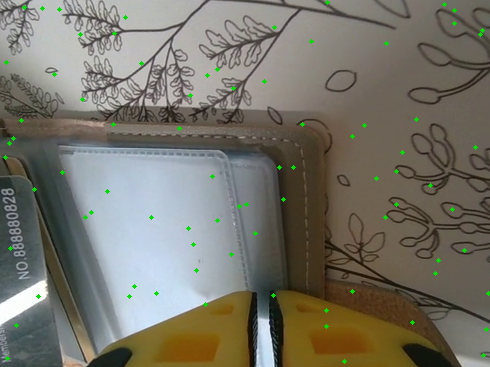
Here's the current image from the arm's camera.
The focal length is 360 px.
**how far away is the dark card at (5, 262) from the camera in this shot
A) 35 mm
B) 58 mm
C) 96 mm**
C) 96 mm

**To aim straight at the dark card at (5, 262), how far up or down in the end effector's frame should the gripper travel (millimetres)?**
8 mm up

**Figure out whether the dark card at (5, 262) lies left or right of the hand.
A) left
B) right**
A) left

